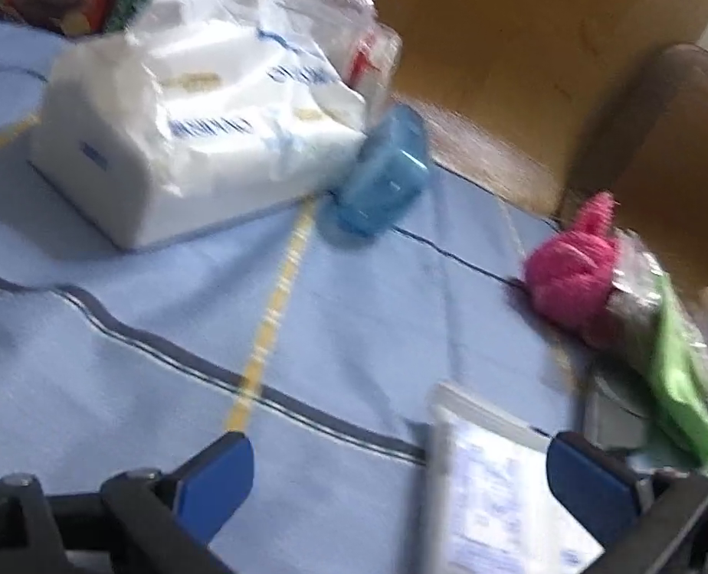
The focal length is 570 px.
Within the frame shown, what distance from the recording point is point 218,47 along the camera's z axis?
0.221 meters

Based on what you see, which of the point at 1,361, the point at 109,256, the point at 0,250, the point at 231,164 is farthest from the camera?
the point at 231,164

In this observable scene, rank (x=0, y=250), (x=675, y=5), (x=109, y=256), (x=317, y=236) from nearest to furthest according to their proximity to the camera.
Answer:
(x=0, y=250) < (x=109, y=256) < (x=317, y=236) < (x=675, y=5)

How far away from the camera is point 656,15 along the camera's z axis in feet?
1.522

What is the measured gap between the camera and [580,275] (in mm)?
307

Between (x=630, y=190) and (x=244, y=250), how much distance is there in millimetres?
448

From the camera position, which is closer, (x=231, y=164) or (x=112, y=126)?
(x=112, y=126)

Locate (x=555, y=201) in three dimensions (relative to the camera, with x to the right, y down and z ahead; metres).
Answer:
(0.201, -0.087, 0.543)

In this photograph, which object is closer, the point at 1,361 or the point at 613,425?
the point at 1,361

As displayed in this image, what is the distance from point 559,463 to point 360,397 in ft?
0.298

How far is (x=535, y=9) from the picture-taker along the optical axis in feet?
1.547

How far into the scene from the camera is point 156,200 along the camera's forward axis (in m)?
0.193

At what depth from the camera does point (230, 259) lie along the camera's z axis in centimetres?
23.1

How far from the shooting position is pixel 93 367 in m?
0.155

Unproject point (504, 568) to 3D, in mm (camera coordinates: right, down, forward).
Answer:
(43, 82, 148)

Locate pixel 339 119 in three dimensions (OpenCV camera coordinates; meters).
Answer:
(-0.009, -0.090, 0.296)

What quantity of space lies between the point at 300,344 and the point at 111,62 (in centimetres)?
12.9

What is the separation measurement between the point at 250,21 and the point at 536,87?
369 mm

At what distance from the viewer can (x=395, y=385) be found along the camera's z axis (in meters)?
0.217

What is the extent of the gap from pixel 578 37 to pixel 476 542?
496mm

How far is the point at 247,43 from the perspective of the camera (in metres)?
0.237

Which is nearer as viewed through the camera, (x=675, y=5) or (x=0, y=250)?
(x=0, y=250)

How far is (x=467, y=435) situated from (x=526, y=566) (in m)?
0.051
